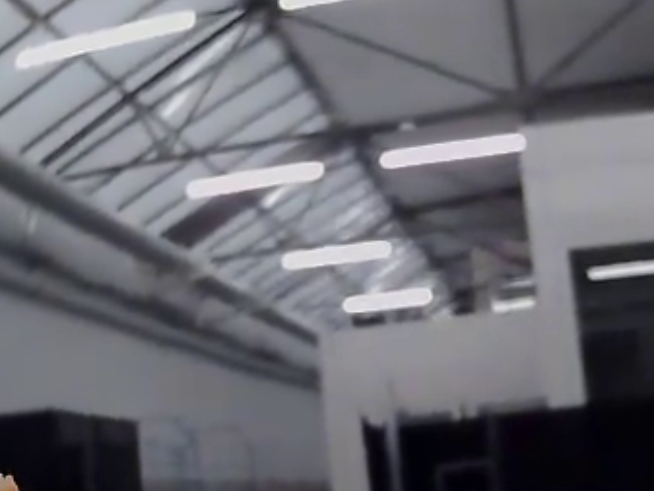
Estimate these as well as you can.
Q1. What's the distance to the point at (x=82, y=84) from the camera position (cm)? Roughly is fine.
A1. approx. 767 cm

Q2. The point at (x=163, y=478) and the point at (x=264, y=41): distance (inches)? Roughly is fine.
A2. approx. 150 in

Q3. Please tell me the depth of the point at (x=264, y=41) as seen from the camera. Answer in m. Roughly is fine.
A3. approx. 7.61 m

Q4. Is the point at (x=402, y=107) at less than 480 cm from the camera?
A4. no

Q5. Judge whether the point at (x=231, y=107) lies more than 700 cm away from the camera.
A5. yes

